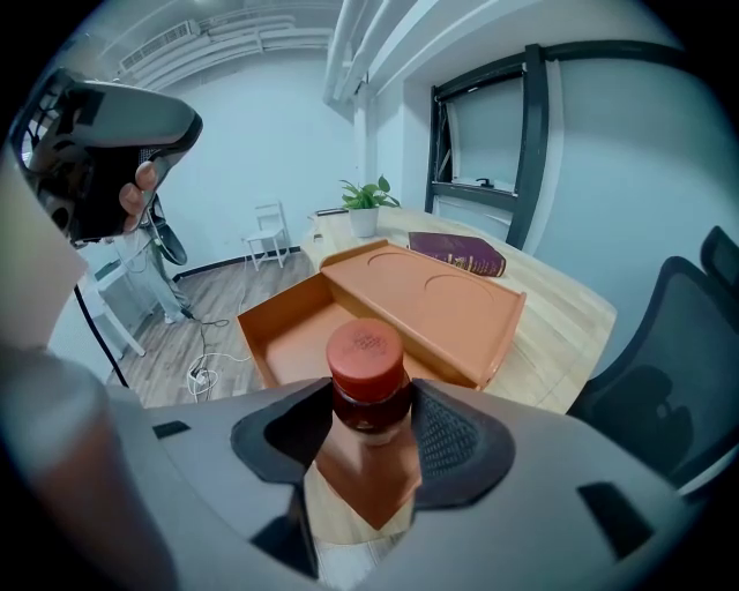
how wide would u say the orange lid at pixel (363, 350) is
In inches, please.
1.4 inches wide.
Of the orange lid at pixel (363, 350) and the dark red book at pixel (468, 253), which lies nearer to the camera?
The orange lid sits closer.
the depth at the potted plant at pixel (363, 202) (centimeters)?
About 53.4 centimeters from the camera.
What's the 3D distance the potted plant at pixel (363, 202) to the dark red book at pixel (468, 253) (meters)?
I get 0.368 meters.
